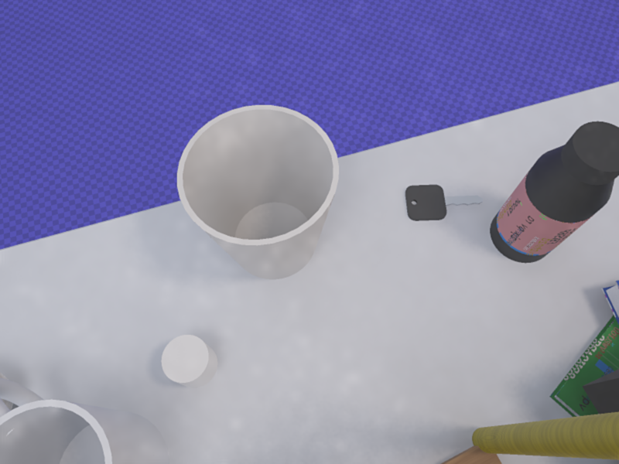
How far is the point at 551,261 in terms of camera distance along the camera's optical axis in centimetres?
33.3

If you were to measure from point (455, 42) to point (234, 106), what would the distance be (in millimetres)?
587

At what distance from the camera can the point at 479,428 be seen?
29.0cm

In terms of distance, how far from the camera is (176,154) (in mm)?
1120

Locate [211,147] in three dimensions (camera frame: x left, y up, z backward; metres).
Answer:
(0.057, 0.049, -0.282)

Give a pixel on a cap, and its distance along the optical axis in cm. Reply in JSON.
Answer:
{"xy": [189, 361], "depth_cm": 28.5}

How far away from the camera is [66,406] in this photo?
221mm

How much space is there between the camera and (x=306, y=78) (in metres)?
1.201

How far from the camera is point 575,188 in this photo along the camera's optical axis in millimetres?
252

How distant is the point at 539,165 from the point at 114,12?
135.1 cm

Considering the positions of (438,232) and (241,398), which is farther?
(438,232)

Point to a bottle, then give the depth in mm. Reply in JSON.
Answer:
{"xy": [559, 194], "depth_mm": 259}

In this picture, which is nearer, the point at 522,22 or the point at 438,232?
the point at 438,232

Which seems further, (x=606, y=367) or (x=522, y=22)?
(x=522, y=22)

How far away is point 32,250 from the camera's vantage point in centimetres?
34.6

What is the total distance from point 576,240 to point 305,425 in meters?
0.225

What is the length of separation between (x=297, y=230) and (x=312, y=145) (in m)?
0.063

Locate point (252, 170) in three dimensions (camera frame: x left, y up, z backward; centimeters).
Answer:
(3.7, 4.1, -31.8)

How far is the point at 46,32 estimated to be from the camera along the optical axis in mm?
1287
